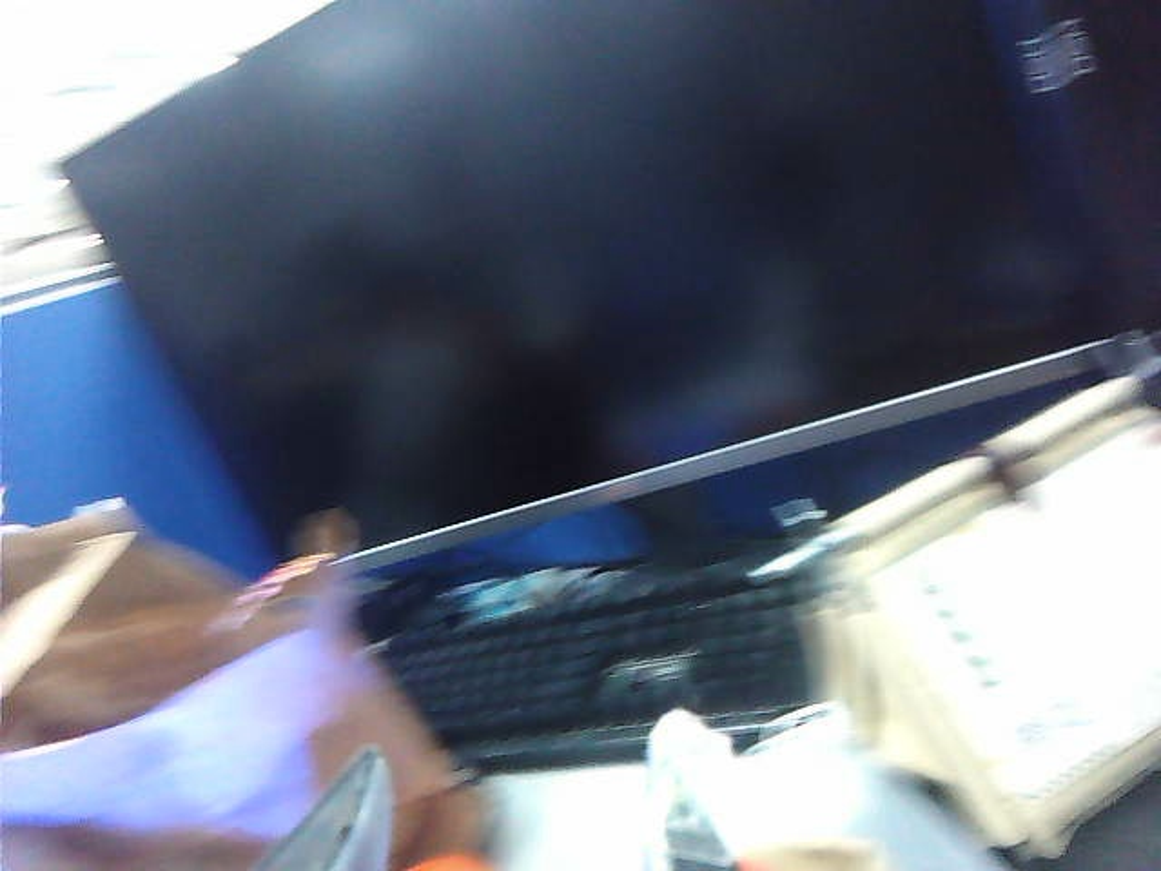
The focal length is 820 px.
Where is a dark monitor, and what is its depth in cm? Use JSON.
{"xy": [465, 262], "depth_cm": 56.5}
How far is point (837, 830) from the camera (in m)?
0.405
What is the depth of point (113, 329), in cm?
83.5
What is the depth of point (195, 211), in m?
0.606
